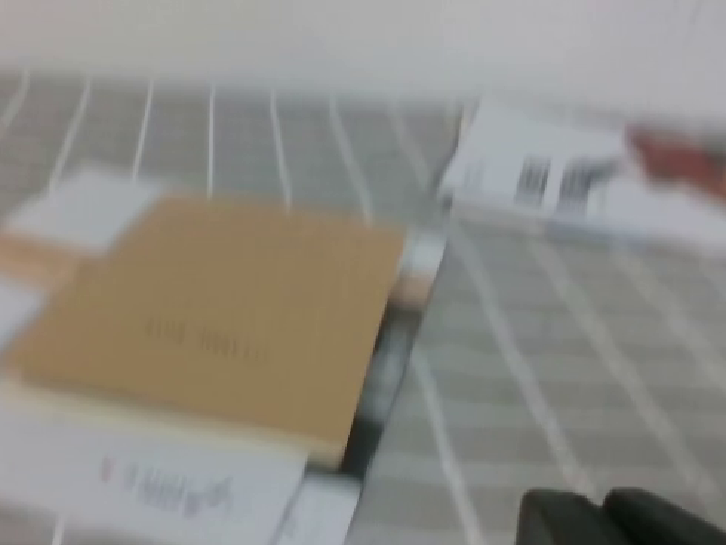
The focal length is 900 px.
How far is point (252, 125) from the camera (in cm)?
65.2
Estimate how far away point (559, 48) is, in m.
0.72
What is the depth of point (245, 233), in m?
0.47
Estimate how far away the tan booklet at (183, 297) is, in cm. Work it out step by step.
Physical size ≈ 14.4 cm
Edge pixels: (79, 270), (374, 347)
Size in the image = √((374 − 79)² + (347 − 270)²) = 305 px
Distance = focal length × physical size ÷ size in the image = 900 × 14.4 ÷ 305 = 42.5 cm
